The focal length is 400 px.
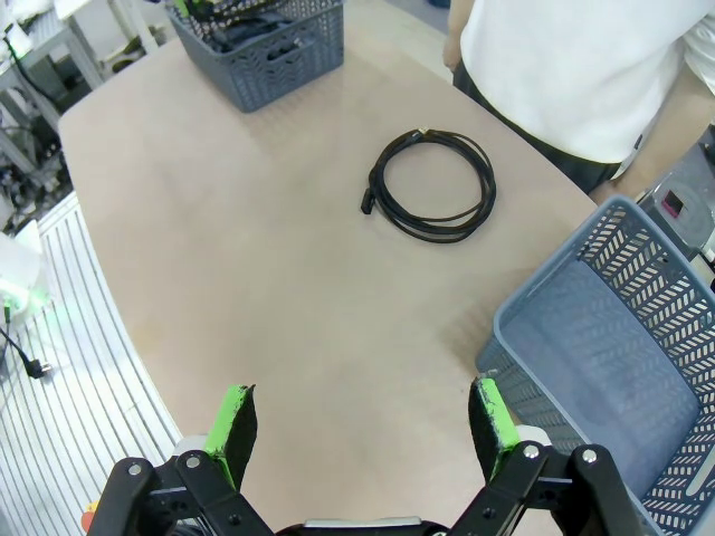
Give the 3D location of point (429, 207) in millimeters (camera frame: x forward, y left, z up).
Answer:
(500, -90, 87)

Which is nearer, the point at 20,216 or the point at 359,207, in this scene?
the point at 359,207

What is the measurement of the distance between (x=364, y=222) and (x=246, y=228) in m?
0.15

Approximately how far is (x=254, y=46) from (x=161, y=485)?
1.812 feet

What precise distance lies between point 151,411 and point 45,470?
0.27 meters

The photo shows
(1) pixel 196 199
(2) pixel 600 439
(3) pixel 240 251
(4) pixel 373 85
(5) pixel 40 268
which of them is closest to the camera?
(2) pixel 600 439

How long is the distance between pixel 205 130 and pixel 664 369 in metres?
0.74

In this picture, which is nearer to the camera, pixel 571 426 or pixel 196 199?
pixel 571 426

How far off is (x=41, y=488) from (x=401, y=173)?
806 millimetres

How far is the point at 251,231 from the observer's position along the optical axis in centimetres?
50.0

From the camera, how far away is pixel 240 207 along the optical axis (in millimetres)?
517

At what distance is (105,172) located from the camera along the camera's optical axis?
56.8 cm

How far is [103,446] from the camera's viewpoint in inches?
20.50

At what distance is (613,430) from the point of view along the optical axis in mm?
371

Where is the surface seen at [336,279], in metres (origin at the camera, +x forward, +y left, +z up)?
(0.467, 0.025, -0.004)

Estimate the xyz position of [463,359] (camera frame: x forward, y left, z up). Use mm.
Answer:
(422, -114, -90)

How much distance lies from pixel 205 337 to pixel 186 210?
189 mm

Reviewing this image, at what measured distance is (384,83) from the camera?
1.972 feet

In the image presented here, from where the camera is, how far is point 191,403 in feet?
1.37

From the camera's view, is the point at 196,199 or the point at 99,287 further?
the point at 99,287

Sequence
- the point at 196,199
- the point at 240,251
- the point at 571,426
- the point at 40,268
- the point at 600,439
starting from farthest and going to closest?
the point at 40,268, the point at 196,199, the point at 240,251, the point at 600,439, the point at 571,426

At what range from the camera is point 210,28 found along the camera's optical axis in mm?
669

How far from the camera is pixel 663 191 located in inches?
41.31
